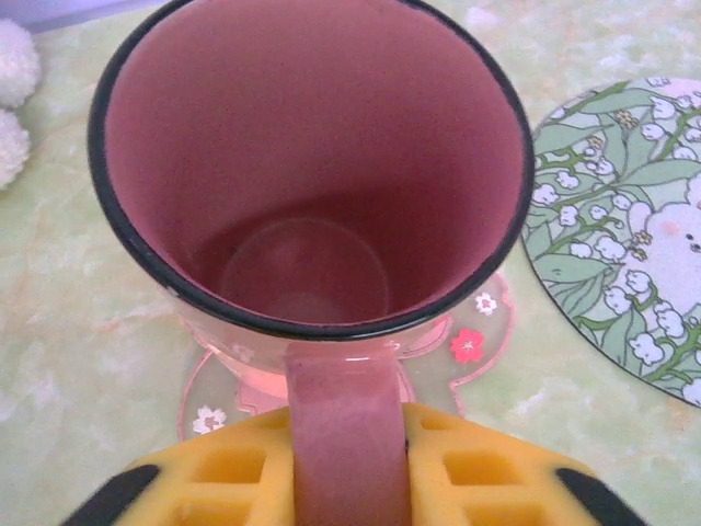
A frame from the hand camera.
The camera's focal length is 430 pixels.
Along where the gripper points, the separation between its tips and the green floral coaster at (x=611, y=232) is 11.9 cm.
Relative to my fingers, the pink cup at (x=312, y=164) is on my left.
To point straight at the pink cup at (x=312, y=164), the robot's hand shifts in its camera picture up.
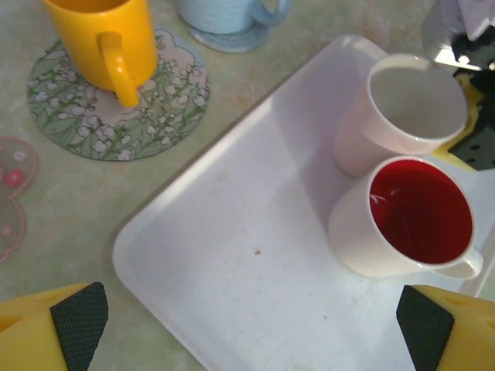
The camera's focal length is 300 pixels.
Along where the gripper points, the separation between its tips and the blue cup at (x=220, y=17) is 30.8 cm.
Relative to my fingers, the blue cup at (x=220, y=17) is on my left.
To point straight at the blue cup at (x=220, y=17), the robot's hand shifts in its camera picture up.
